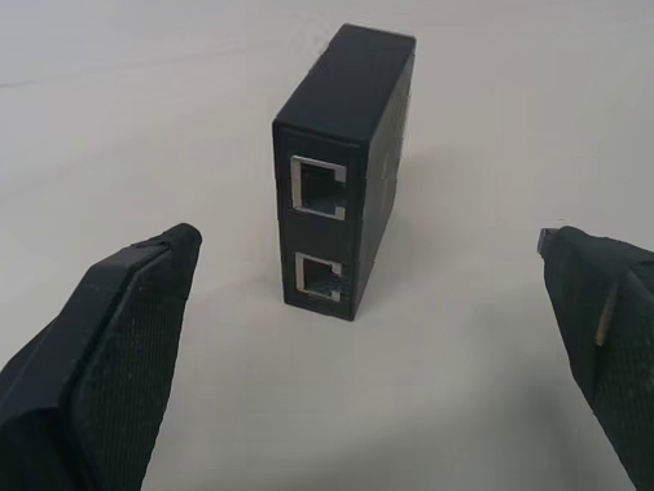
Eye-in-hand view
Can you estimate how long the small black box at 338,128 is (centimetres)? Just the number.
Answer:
7.4
